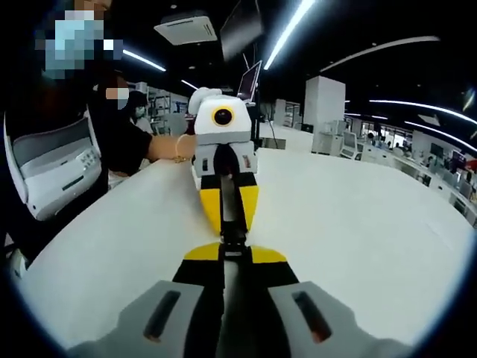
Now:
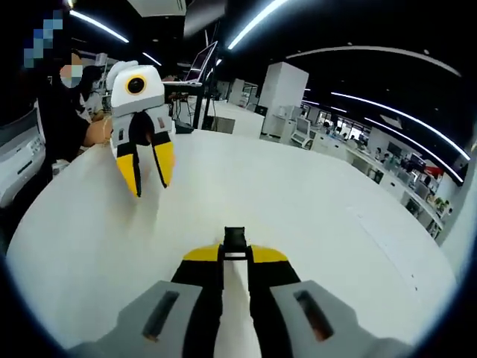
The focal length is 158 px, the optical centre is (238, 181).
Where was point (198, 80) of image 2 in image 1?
[251, 101]
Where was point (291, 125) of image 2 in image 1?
[339, 140]
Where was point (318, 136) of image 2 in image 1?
[366, 148]
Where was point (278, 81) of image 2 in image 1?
[318, 96]
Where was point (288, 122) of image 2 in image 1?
[335, 138]
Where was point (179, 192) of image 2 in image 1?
[266, 205]
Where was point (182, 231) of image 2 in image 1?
[280, 244]
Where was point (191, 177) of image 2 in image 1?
[272, 191]
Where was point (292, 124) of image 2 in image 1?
[339, 139]
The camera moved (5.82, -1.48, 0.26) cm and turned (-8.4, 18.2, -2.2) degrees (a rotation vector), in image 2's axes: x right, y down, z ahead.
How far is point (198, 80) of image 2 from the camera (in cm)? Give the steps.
In image 1: (251, 101)
Lens distortion: too large to triangulate
Depth by eye: about 61.5 cm
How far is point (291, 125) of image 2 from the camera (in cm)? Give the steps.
In image 1: (339, 140)
Lens distortion: too large to triangulate
Depth by eye: about 349.4 cm
